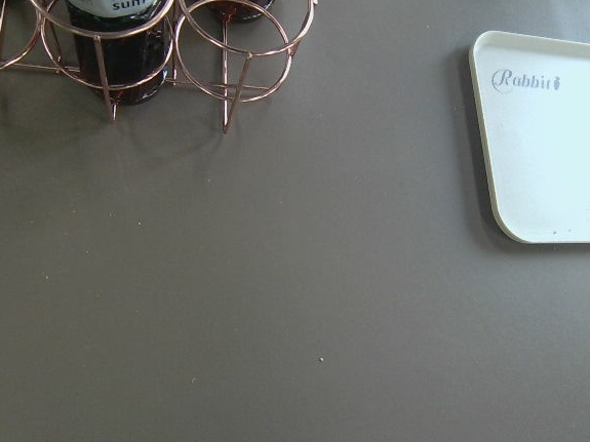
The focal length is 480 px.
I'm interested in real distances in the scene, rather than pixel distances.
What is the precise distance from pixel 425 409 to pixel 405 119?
0.254 m

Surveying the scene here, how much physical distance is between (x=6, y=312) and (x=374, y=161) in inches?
12.18

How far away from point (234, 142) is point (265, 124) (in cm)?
3.2

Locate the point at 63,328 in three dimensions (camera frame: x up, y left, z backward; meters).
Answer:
(-0.074, 0.160, -0.324)

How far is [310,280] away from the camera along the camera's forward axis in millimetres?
383

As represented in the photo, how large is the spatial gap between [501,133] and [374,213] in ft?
0.542

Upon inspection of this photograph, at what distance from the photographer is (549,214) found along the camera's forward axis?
1.526ft

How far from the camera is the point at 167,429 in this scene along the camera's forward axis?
1.075 feet

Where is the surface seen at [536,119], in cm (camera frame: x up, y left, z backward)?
(10.3, -24.3, -49.0)

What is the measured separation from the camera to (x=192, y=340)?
13.65 inches

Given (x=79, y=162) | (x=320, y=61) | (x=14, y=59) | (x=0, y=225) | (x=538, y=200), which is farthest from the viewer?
(x=538, y=200)

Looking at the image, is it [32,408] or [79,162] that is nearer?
[32,408]

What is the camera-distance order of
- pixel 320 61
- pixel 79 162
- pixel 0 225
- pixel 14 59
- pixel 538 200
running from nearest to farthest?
pixel 14 59 → pixel 0 225 → pixel 79 162 → pixel 320 61 → pixel 538 200

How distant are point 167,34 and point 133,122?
3.03 inches

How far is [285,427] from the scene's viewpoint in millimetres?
350

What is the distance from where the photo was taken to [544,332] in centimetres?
43.4

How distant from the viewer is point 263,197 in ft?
1.278

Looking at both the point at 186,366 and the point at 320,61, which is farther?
the point at 320,61

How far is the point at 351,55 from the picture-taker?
0.448 m

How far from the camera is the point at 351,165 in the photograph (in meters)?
0.420

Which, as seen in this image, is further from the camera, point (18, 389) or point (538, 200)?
point (538, 200)

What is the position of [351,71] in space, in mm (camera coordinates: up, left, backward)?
(138, -52, -444)

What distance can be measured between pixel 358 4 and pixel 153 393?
1.280 ft
